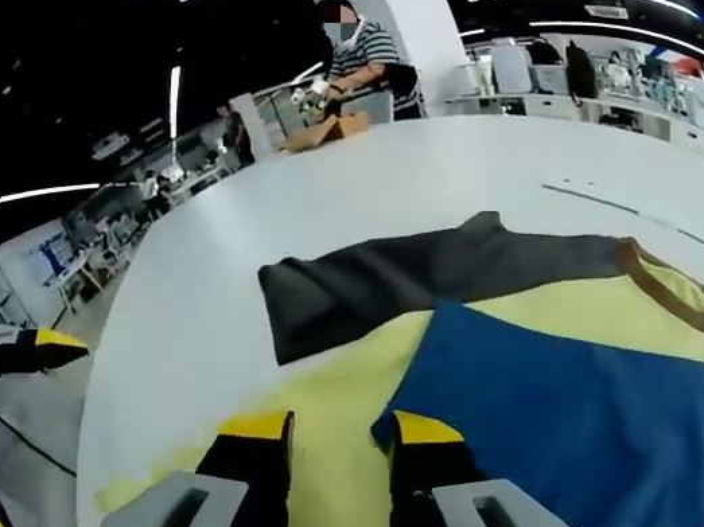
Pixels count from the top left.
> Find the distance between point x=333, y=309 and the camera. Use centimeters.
Around 18.9 cm
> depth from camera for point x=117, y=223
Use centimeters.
Around 396.7 cm
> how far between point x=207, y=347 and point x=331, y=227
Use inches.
Around 7.4 in
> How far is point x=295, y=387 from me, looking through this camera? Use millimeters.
Around 144 mm
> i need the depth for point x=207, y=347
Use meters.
Around 0.203 m
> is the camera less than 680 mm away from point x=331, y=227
Yes
